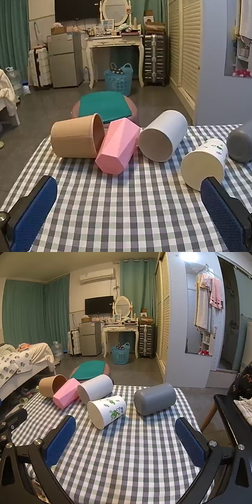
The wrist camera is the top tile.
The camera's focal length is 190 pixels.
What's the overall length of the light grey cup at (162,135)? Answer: 4.4 inches.
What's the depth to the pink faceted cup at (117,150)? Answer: 11.8 inches.
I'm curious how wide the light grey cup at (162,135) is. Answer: 2.6 inches.
